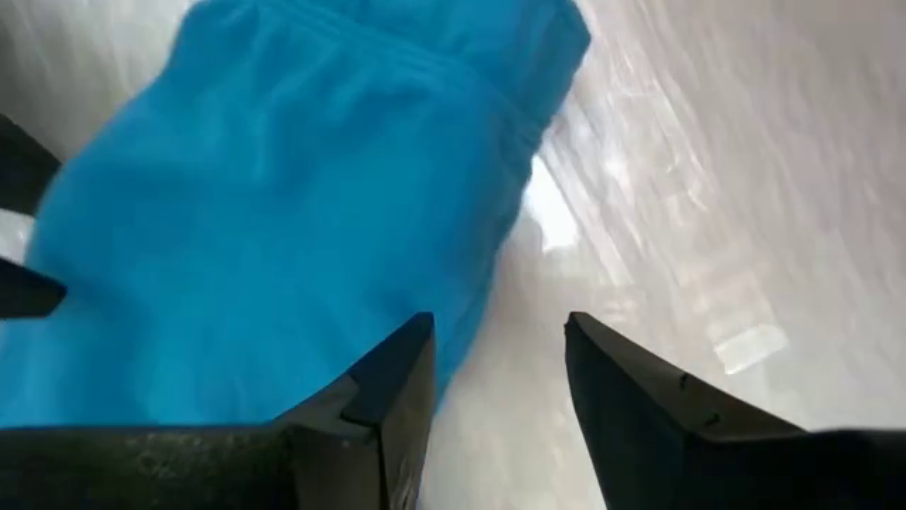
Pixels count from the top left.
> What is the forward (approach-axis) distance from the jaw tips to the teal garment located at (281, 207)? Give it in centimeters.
4.7
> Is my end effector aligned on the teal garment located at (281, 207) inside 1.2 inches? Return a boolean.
False
